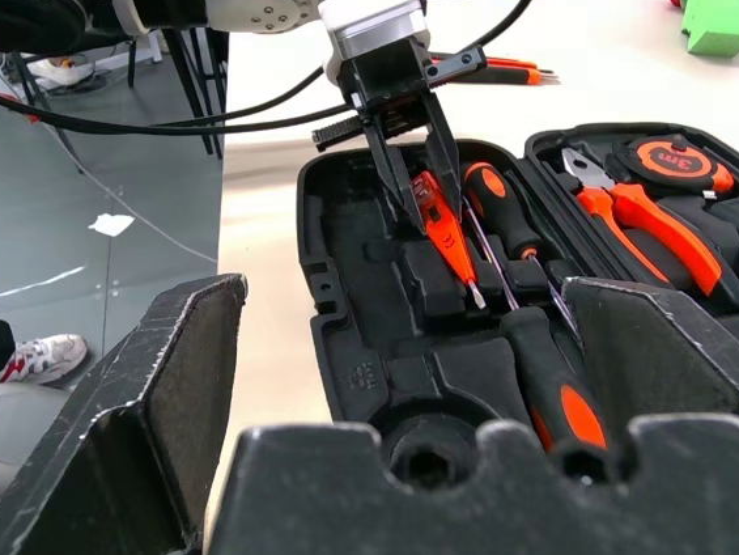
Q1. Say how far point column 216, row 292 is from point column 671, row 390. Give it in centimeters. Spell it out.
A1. Seven centimetres.

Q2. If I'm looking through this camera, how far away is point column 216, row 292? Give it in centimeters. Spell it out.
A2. Nine centimetres.

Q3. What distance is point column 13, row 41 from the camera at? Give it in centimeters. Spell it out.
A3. Twenty-nine centimetres.

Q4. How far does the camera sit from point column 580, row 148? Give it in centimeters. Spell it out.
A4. Thirty-four centimetres.

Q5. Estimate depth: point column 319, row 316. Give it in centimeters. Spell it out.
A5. Twenty-three centimetres.

